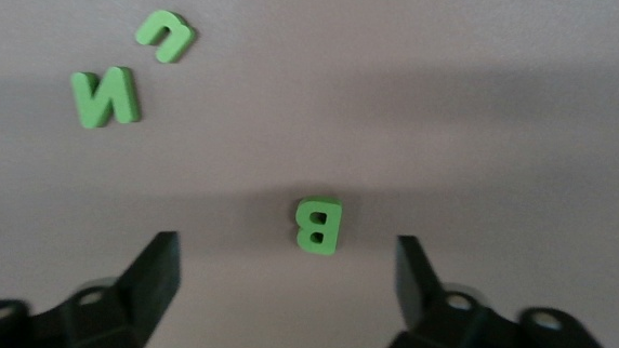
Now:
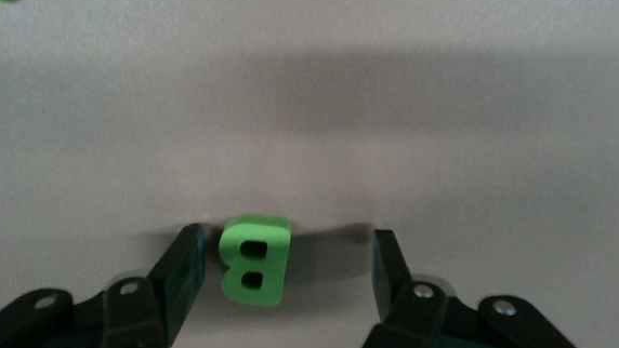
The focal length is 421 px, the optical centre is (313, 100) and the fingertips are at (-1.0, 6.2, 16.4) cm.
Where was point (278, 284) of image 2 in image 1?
[333, 241]
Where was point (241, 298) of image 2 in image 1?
[309, 249]
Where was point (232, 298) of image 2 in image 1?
[303, 248]
